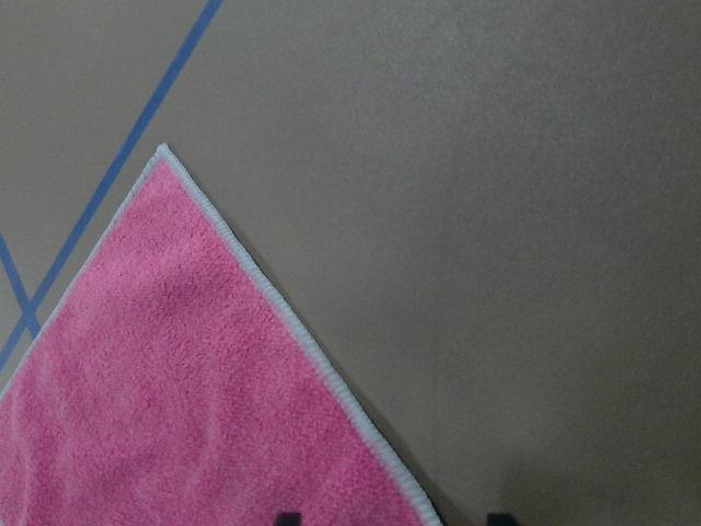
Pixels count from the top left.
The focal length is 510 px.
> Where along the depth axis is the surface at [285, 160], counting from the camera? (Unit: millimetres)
Around 221mm.
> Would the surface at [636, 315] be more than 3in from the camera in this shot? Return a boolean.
True
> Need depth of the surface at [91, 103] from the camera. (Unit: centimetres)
Around 31.5cm.
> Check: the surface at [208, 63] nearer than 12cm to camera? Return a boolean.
False
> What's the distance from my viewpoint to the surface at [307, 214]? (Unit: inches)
Around 8.3in.
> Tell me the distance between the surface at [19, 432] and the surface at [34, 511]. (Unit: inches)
Around 1.9in.
